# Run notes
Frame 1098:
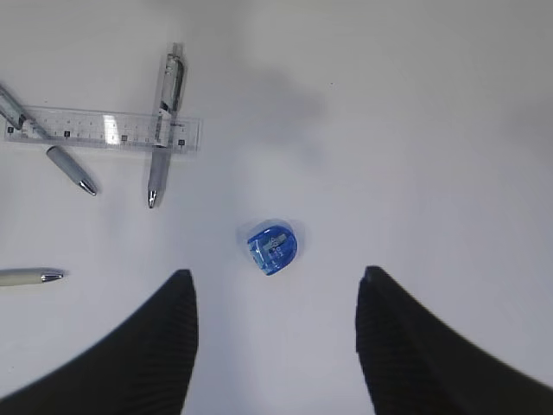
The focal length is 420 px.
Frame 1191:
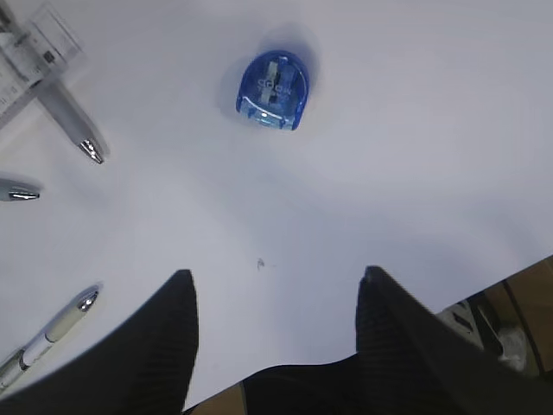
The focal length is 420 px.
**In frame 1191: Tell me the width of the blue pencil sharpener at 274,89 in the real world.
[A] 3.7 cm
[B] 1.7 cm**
[A]

